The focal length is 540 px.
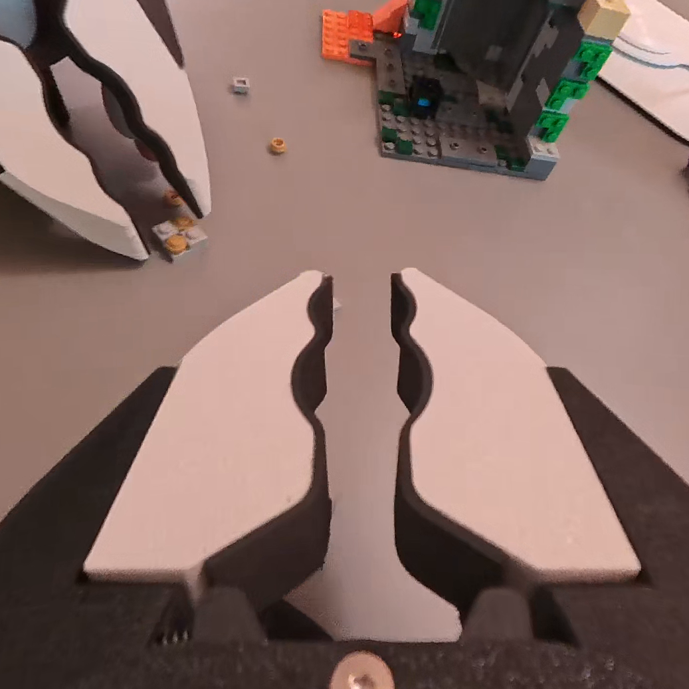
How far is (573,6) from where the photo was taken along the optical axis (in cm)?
24.2

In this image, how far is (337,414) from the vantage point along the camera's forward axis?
0.664 feet

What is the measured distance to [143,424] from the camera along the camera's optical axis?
85 mm

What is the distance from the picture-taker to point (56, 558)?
0.220ft

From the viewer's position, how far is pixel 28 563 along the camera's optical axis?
6.7 centimetres

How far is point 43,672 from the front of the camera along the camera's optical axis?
57mm

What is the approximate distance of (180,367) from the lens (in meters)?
0.096

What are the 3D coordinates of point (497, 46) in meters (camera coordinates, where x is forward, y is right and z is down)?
(0.324, 0.097, -0.190)

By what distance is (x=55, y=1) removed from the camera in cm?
18.1

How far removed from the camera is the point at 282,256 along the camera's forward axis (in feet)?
0.768
